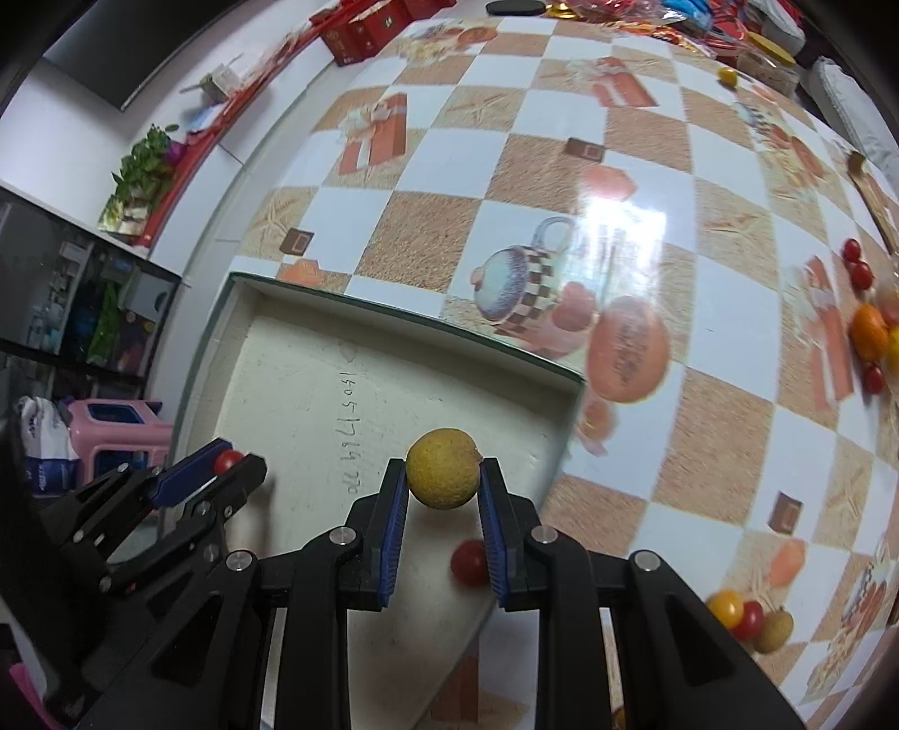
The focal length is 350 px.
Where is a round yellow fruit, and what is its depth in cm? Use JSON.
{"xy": [443, 477], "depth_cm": 10.6}
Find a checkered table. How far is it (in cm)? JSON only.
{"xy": [505, 168], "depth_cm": 18.3}
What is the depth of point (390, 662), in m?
0.14
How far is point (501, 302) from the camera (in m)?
0.17
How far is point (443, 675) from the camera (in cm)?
13.6
